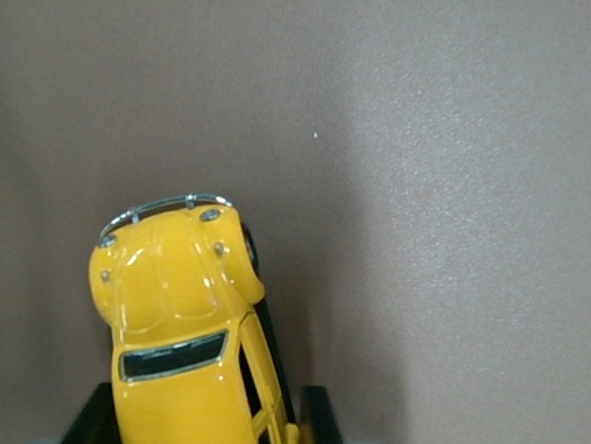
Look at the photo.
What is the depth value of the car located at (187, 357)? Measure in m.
Approximately 0.132 metres.

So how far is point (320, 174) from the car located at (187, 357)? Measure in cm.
Approximately 6.6 centimetres.

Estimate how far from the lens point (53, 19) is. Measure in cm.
Approximately 16.2 centimetres.

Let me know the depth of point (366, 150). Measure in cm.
Approximately 16.1 centimetres.

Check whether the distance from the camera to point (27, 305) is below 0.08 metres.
Nope.

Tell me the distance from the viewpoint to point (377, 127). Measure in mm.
Approximately 160 millimetres.

